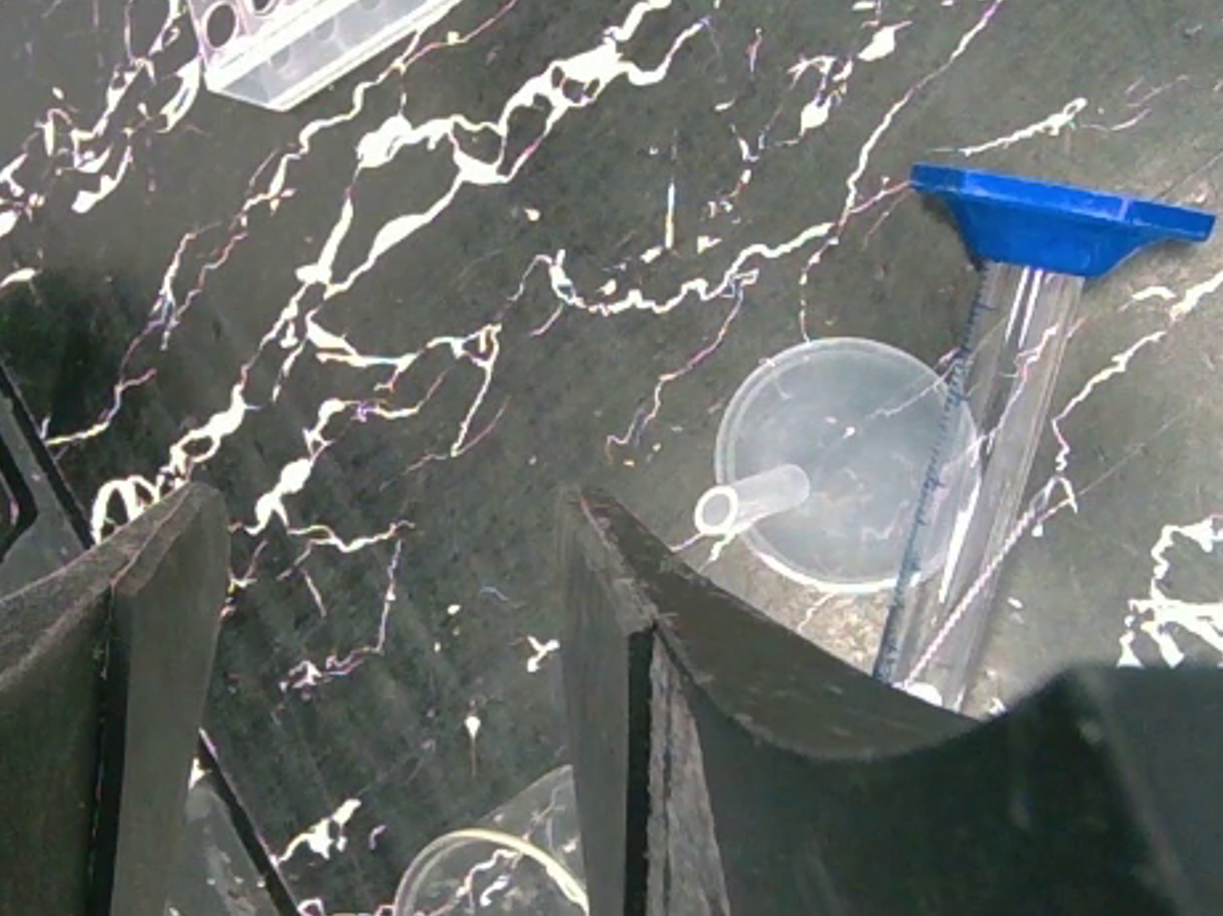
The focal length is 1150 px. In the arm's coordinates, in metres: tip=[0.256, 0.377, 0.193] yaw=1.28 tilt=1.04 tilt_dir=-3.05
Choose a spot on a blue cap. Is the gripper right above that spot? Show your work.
Blue cap: at (1046, 227)
Spot straight below the gripper: (767, 466)
Gap right in the image: about 0.070 m
Gap up in the image: about 0.048 m
Image right, in the arm's axes = (cos(yaw), sin(yaw)) = (cos(1.28), sin(1.28)) = (0.287, 0.958)
Image up, in the arm's axes = (-sin(yaw), cos(yaw)) = (-0.958, 0.287)
Move = gap right * image right + gap up * image up = 0.070 * (0.287, 0.958) + 0.048 * (-0.958, 0.287) = (-0.026, 0.081) m
Goal = tip + move = (0.256, 0.377) + (-0.026, 0.081) = (0.230, 0.458) m
Distance to move = sqrt((-0.026)^2 + 0.081^2) = 0.085 m
Lined up (within 0.02 m)? 0.085 >= 0.02, so no
